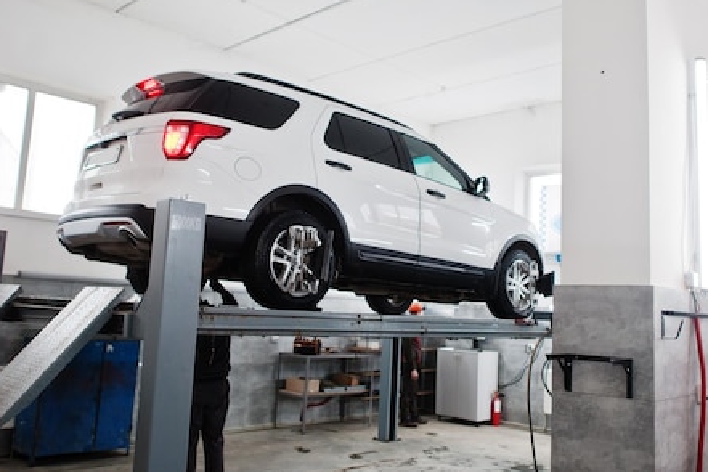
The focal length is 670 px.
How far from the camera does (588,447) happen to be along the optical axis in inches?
136

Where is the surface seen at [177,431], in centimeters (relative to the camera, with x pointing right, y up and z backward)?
(-70, -77, -271)

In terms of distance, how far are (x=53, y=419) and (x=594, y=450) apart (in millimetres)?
4985

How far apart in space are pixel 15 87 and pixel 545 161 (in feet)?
22.7

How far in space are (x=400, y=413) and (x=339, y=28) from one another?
540 centimetres

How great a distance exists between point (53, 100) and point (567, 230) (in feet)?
18.8

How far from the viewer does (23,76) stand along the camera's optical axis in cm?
679

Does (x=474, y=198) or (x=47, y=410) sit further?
(x=47, y=410)

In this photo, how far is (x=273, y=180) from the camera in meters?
3.66

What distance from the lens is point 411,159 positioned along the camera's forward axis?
482 centimetres

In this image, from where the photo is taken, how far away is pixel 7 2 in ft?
21.9

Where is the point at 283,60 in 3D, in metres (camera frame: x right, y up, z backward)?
(-0.91, 2.28, -8.61)

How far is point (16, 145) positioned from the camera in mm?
6918

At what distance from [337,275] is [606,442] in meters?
1.75

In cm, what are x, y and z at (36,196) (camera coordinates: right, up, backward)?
(-323, 41, -695)

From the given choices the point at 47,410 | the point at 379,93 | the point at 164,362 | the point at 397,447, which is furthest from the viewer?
the point at 379,93

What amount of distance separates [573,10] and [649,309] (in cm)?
177

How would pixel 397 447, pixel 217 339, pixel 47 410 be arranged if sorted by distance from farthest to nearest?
pixel 397 447, pixel 47 410, pixel 217 339

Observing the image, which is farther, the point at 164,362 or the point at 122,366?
the point at 122,366

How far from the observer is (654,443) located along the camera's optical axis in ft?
10.6

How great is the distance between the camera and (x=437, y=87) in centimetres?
946

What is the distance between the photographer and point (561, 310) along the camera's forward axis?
367 centimetres

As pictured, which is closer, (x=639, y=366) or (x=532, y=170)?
(x=639, y=366)
